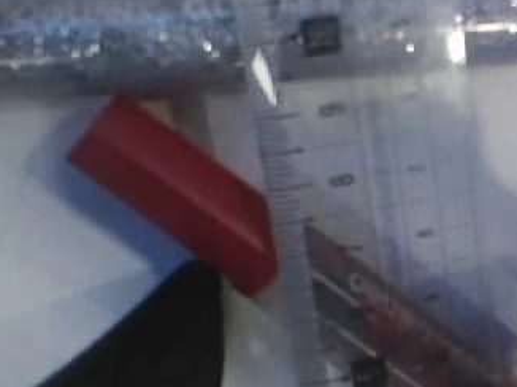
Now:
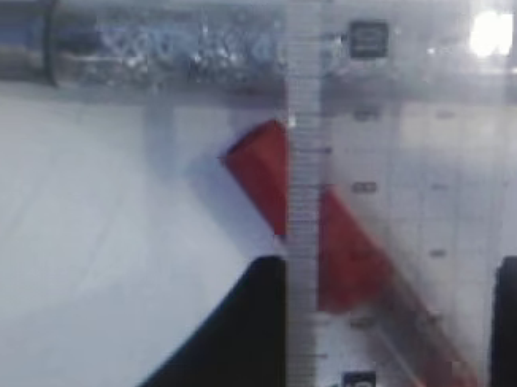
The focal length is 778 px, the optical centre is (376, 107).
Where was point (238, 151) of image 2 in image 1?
moved
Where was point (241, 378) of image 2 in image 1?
on the gripper
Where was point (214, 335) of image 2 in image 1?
on the gripper
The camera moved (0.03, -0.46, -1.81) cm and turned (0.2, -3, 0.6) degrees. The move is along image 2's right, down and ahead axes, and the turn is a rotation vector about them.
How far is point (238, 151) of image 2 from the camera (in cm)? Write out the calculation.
Match in image 1: it moved, so can't triangulate
Depth by eye: about 12.5 cm
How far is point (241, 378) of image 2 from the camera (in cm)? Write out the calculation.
Match in image 1: it moves with the camera, so can't triangulate
Depth by eye: about 8.6 cm
